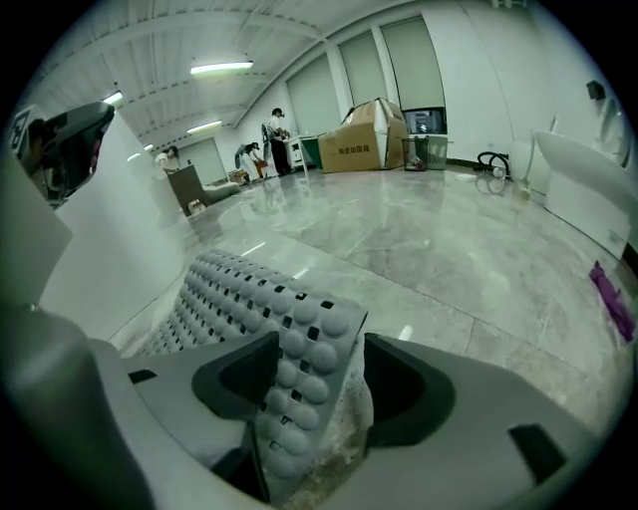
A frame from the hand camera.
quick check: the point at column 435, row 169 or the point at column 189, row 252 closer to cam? the point at column 189, row 252
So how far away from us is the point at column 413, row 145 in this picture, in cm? 97.7 centimeters
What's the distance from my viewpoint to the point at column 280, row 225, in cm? 47.8 centimeters
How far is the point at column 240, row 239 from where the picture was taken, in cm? 46.2 centimeters
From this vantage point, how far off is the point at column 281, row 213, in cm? 59.5 centimeters
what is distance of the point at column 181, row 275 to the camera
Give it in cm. 35.5 centimeters
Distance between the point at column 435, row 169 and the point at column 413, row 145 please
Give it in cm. 34.1 centimeters
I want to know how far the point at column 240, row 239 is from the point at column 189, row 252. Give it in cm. 27.1 centimeters
